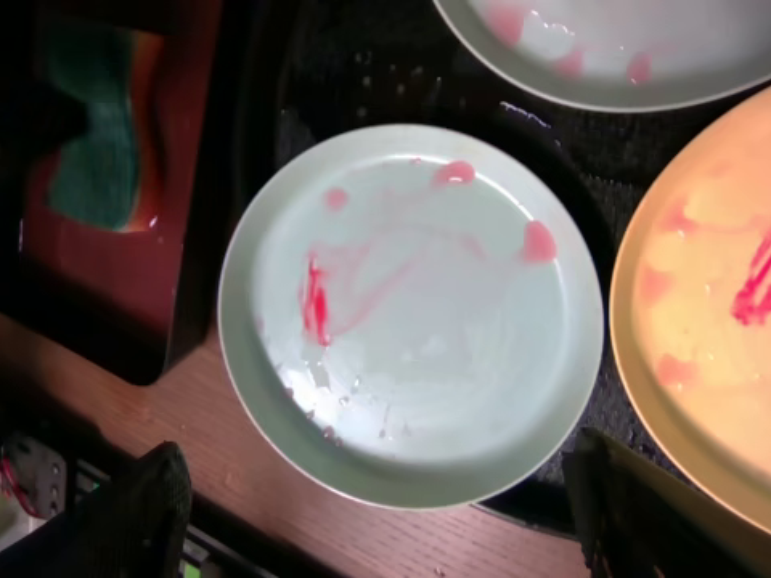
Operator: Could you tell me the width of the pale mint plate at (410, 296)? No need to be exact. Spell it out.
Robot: seven inches
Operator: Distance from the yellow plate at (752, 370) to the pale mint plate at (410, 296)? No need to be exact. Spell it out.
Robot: six inches
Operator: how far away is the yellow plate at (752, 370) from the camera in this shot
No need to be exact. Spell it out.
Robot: nine inches
